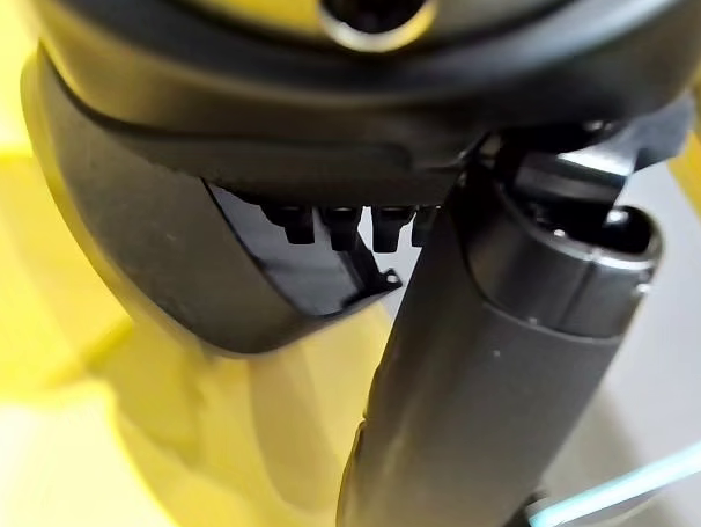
- further back: the spot at pixel 128,262 or the spot at pixel 668,151: The spot at pixel 128,262
- sensor-to-spot at pixel 528,408 distance: 2.1 inches
- the spot at pixel 500,488 distance to camera: 2.5 inches
- the spot at pixel 163,229 camera depth: 4.3 inches
- camera-to-spot at pixel 383,488 distance: 3.0 inches
- lens-to-spot at pixel 525,214 distance: 1.9 inches
- the spot at pixel 528,408–the spot at pixel 163,229 distance: 4.2 inches
- dist the spot at pixel 525,214 to the spot at pixel 668,151: 1.0 inches
